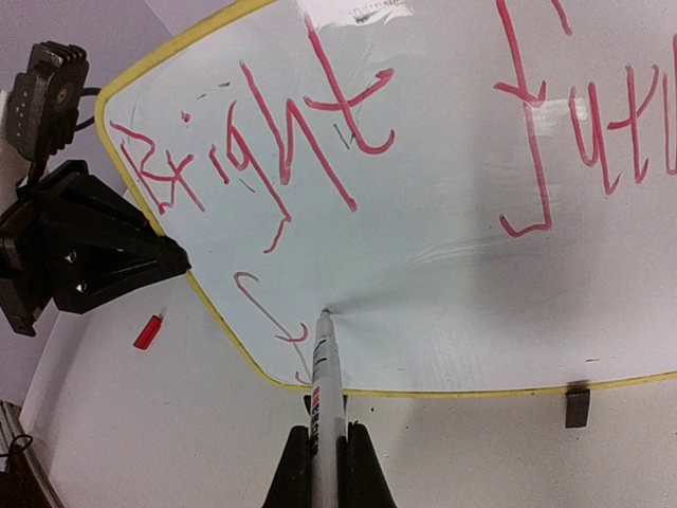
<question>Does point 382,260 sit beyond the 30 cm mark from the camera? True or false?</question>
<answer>False.</answer>
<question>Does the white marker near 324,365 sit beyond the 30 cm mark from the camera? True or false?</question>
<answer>False.</answer>
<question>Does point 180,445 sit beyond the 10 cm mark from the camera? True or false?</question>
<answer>True.</answer>
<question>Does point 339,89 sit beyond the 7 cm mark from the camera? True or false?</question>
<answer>True.</answer>
